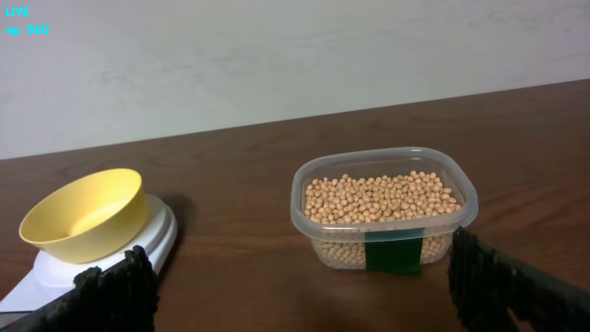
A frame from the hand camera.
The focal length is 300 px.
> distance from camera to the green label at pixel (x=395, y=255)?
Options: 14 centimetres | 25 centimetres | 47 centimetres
25 centimetres
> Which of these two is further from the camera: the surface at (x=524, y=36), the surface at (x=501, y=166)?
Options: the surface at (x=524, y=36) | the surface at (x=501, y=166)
the surface at (x=524, y=36)
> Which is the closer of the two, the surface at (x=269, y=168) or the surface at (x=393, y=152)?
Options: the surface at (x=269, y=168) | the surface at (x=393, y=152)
the surface at (x=393, y=152)
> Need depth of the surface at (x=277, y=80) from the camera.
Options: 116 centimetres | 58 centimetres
58 centimetres
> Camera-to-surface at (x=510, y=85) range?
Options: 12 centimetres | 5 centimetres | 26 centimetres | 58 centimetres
58 centimetres
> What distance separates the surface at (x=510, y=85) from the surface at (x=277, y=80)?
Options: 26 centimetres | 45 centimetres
45 centimetres
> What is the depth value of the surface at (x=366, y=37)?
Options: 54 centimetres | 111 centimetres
54 centimetres
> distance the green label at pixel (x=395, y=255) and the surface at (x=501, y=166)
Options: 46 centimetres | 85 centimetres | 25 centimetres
25 centimetres
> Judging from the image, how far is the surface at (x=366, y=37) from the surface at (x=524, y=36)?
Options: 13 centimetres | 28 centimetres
28 centimetres
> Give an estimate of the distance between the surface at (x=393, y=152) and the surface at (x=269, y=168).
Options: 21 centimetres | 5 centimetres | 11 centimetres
21 centimetres
